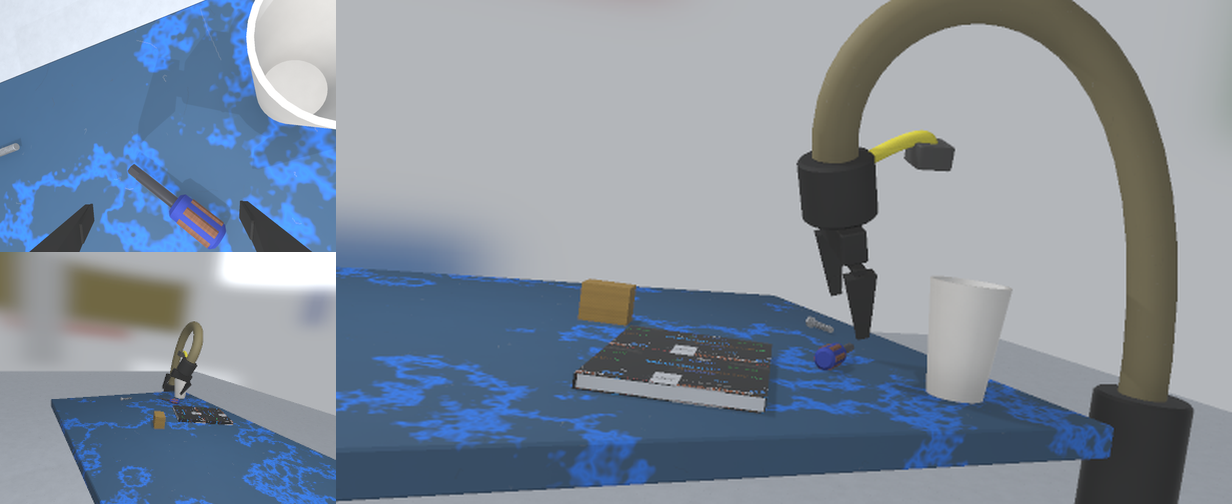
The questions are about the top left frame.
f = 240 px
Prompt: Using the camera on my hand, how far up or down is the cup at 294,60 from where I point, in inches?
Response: up: 3.8

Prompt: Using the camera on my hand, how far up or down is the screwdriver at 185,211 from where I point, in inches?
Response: down: 0.6

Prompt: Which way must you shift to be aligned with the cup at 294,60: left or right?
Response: right

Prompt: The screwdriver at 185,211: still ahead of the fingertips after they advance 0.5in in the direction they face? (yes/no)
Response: Yes

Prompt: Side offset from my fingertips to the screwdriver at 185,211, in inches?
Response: right: 0.6

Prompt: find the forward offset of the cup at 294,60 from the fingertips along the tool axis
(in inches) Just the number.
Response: 2.1

